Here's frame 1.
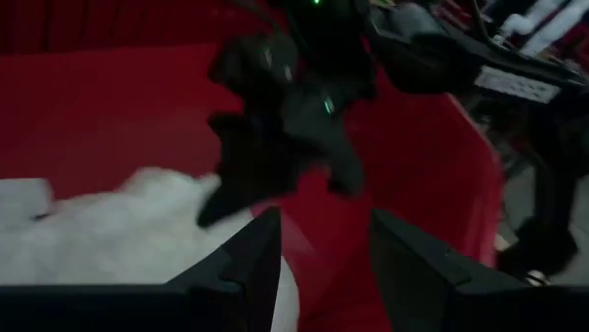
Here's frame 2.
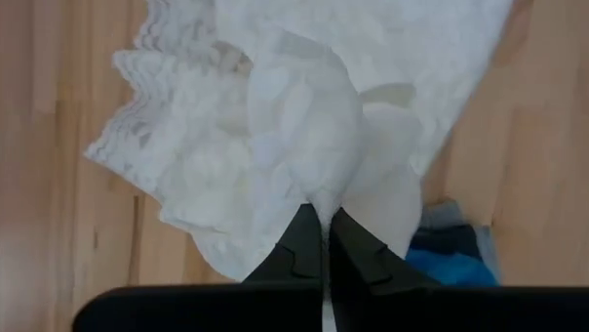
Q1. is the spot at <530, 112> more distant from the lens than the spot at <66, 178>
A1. no

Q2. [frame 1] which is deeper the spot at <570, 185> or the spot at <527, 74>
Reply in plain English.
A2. The spot at <570, 185> sits farther back.

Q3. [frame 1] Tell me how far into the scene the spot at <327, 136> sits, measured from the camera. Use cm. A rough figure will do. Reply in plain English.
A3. Approximately 20 centimeters.

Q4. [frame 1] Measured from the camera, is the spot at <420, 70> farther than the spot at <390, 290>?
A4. yes

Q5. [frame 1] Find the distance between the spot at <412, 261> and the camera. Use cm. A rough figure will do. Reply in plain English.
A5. The camera is 7 centimeters from the spot at <412, 261>.

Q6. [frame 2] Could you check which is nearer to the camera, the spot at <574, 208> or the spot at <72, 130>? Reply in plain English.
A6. Looks like the spot at <574, 208>.

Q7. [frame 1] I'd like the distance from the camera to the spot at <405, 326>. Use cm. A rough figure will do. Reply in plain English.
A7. About 8 centimeters.

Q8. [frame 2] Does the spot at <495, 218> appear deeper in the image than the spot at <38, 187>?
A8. no

